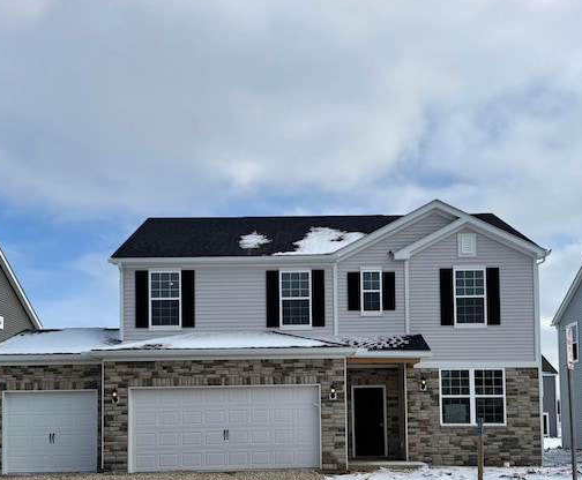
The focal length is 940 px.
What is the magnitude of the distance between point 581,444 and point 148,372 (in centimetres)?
1654

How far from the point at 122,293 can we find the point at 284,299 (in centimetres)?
411

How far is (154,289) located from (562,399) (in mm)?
24046

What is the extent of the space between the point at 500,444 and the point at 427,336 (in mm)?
3173

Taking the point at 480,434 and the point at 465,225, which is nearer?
the point at 480,434

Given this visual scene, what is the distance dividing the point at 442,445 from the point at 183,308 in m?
7.31

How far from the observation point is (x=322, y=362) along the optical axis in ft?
71.8

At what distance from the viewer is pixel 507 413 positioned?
920 inches

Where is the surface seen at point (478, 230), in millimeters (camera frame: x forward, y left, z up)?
(23990, -4779, 249)

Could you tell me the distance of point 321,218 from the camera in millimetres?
27446

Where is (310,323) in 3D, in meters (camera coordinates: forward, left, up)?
(23.87, -0.48, -2.13)

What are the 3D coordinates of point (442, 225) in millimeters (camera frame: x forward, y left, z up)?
(24500, -3950, 375)

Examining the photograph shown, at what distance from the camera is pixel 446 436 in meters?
23.2

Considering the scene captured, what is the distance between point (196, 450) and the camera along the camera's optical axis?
21801 millimetres

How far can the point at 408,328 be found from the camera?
23.7 meters

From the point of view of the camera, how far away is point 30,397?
900 inches

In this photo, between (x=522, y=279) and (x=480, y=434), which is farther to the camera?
(x=522, y=279)

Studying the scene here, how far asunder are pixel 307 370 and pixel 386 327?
2893mm

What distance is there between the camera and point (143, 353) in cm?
2166

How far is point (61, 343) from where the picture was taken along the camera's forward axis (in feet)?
77.5
